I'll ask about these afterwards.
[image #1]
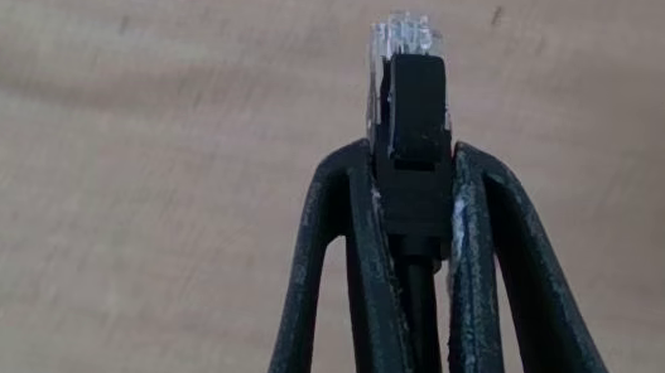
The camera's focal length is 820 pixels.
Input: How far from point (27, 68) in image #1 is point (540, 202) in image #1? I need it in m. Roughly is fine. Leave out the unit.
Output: 0.10
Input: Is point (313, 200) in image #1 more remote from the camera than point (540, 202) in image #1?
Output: No.
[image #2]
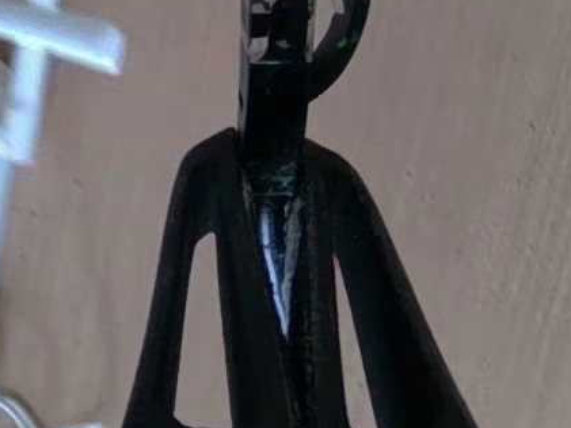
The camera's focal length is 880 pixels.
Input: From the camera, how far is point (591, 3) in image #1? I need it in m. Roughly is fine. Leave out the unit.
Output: 0.16
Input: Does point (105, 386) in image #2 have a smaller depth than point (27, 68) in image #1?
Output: No.
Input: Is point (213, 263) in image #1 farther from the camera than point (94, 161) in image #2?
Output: No.
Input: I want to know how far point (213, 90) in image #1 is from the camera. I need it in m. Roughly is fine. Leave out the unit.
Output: 0.15
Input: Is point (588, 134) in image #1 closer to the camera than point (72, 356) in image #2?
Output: Yes.
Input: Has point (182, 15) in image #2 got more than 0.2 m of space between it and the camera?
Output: Yes.
